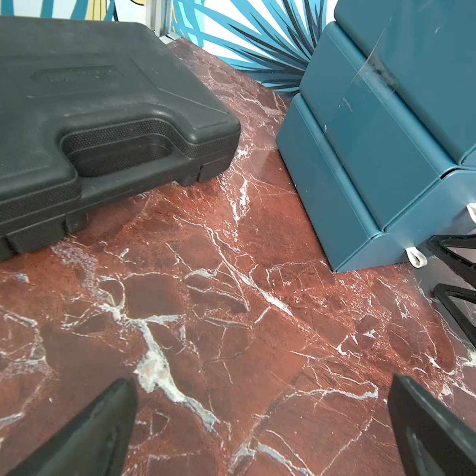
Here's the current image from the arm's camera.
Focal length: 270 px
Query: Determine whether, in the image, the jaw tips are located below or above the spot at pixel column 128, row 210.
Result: Below.
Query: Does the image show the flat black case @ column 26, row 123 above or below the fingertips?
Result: Above.
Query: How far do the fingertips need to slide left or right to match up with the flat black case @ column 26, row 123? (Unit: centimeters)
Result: Left 15.8 cm.
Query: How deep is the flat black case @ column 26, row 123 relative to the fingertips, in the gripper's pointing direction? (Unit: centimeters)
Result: 12.9 cm.
